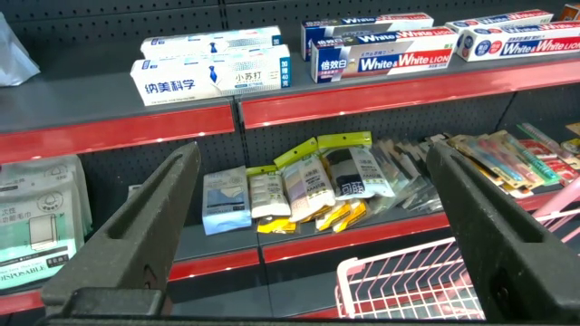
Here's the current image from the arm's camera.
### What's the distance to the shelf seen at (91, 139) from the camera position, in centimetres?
41.7 cm.

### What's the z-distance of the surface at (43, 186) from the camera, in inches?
28.3 in.

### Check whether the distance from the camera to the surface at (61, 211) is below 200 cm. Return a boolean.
True

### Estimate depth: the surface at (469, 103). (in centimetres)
91.1 cm.

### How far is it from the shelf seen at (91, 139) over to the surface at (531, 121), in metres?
1.282 m.

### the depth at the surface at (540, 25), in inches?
19.5 in.

